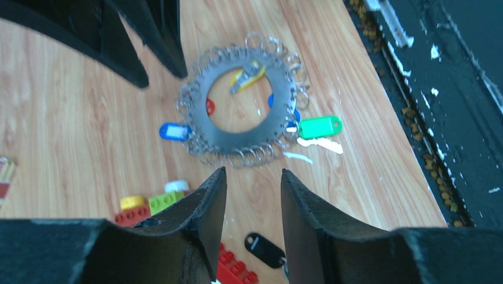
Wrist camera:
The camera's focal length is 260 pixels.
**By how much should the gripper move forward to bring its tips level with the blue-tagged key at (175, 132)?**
13.9 centimetres.

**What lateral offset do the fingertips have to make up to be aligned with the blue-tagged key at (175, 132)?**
For the blue-tagged key at (175, 132): 10.3 centimetres left.

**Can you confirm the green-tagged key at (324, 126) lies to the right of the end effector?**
yep

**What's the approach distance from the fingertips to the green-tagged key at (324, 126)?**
The green-tagged key at (324, 126): 11.0 centimetres.

